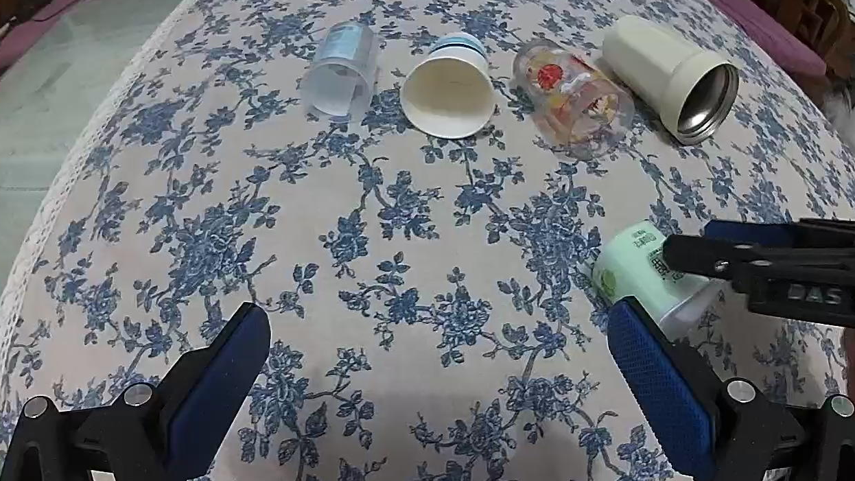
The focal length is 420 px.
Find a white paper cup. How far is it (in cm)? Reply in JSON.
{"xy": [446, 97], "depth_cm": 31.7}
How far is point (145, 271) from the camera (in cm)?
22.9
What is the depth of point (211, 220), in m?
0.264
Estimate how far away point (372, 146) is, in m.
0.324
